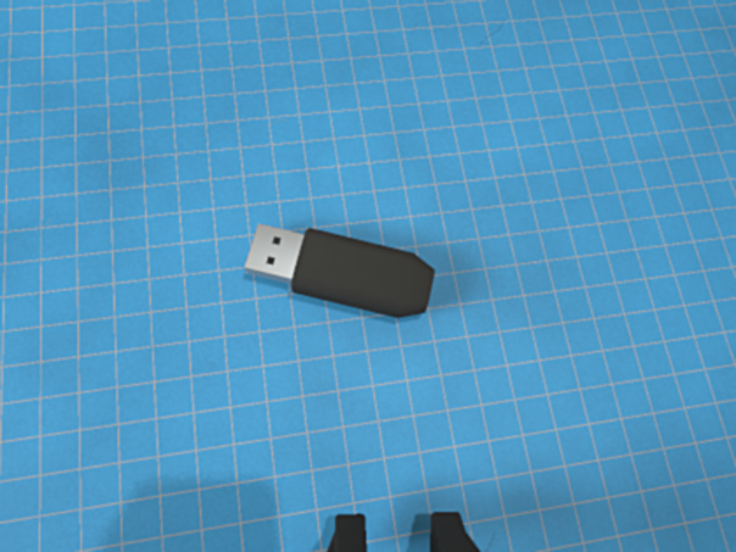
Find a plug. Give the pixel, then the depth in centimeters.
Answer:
(342,270), 13.4 centimeters

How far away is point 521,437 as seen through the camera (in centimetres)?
13.6

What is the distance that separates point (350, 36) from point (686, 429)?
13.9cm

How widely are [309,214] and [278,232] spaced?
0.043ft

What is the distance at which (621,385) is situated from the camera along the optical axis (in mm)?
142

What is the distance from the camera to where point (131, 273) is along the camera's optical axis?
0.460ft

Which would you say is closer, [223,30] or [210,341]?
[210,341]

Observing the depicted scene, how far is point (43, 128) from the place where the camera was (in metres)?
0.150

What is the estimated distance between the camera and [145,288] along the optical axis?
0.140m

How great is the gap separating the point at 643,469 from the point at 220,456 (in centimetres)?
10.0

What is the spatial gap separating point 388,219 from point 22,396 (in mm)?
97

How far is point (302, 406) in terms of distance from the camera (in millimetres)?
134

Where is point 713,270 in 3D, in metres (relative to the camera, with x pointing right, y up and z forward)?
(0.093, 0.001, 0.153)

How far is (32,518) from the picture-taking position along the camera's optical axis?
0.123m

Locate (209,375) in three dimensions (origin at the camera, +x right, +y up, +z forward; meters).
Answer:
(-0.038, -0.024, 0.135)

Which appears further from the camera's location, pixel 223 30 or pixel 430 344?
pixel 223 30

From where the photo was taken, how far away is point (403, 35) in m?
0.167
